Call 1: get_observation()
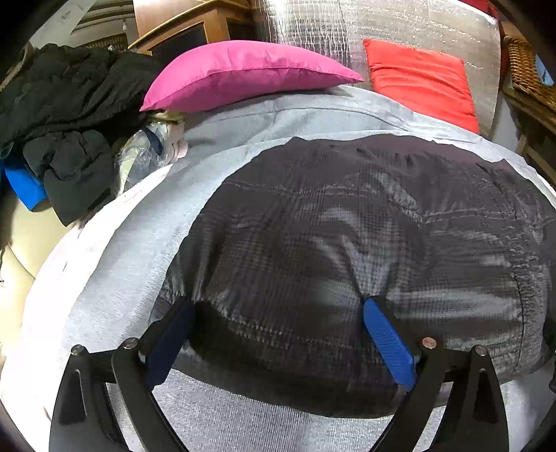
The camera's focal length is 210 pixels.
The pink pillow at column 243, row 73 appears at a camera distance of 0.289 m.
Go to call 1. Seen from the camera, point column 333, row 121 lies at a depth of 0.364 m.
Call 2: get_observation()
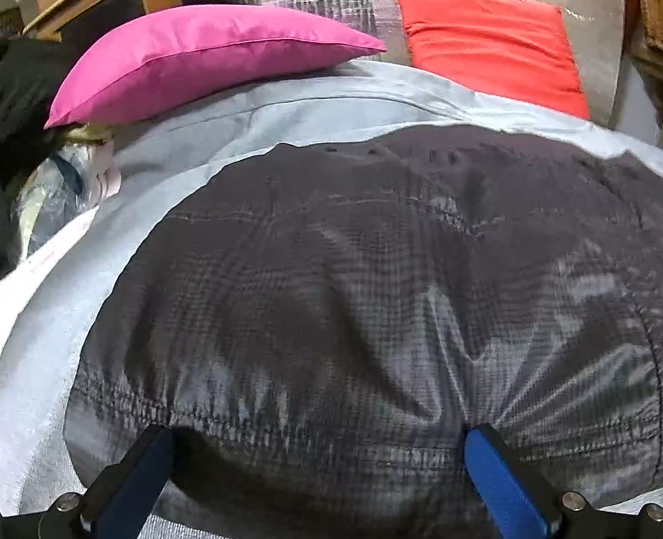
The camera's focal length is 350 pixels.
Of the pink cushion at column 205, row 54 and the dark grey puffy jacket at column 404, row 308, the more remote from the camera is the pink cushion.
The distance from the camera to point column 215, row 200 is 0.196 m.
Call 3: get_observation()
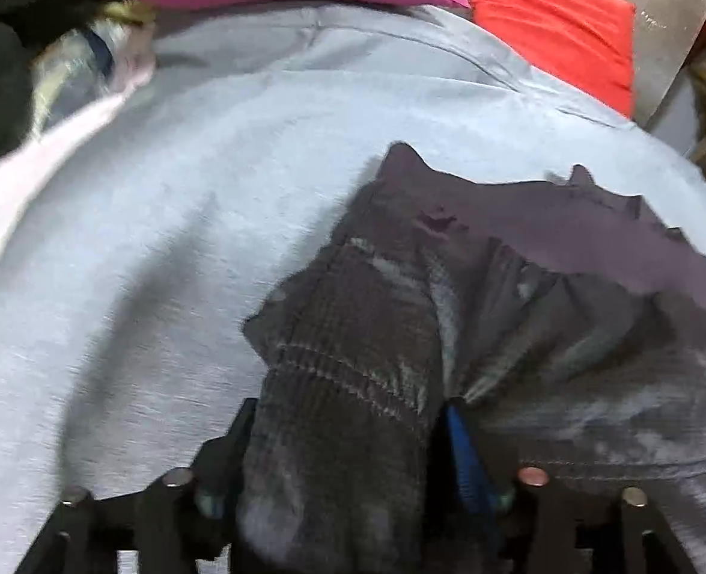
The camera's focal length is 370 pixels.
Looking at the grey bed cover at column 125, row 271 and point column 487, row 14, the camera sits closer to the grey bed cover at column 125, row 271.
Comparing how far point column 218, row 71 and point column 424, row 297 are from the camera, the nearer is point column 424, row 297.
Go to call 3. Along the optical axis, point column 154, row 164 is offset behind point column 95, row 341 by 0.082 m.
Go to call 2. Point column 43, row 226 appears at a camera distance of 0.344 m.
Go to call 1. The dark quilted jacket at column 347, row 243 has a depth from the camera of 0.127 m.
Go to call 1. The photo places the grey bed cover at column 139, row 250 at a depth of 0.224 m.
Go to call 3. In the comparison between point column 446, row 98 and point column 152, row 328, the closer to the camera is point column 152, row 328.
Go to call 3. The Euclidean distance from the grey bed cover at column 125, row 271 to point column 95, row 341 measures 0.045 m.
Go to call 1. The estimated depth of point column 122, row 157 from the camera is 0.354 m.
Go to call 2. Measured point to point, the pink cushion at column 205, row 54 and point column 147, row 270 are 0.317 m apart.
